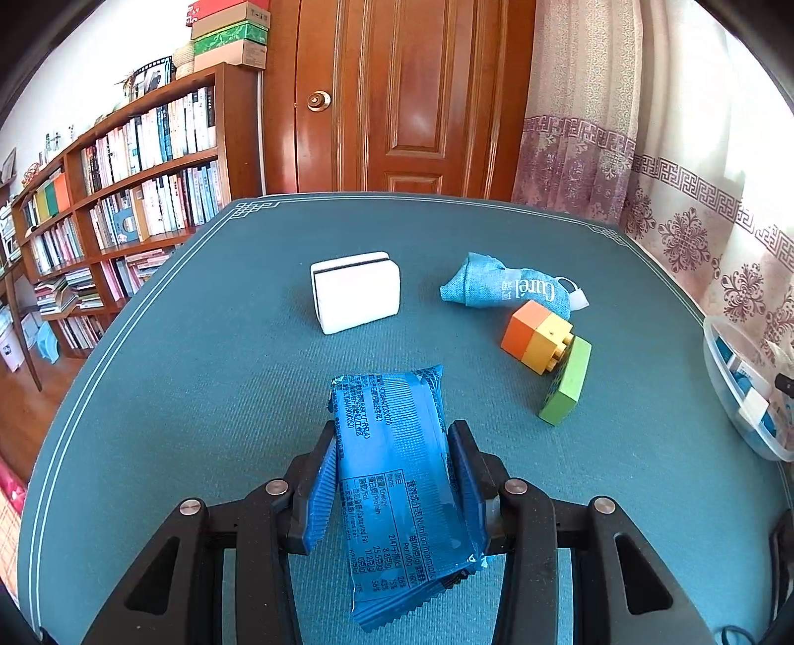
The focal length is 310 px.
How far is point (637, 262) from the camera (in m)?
0.380
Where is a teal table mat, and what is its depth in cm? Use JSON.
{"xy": [199, 372], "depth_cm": 18.6}
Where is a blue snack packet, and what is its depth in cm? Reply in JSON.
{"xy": [397, 477], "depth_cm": 9.7}
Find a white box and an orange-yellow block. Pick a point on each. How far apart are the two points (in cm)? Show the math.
White box: at (355, 292), depth ≈ 20.5 cm
Orange-yellow block: at (536, 334), depth ≈ 18.8 cm
Gap across the image ≈ 12.4 cm
Depth gap = 20.5 - 18.8 = 1.7 cm
Straight-line distance = √(gap across the image² + depth gap²) = √(12.4² + 1.7²) = 12.5 cm
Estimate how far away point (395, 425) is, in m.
0.108
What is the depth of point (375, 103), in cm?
70.6
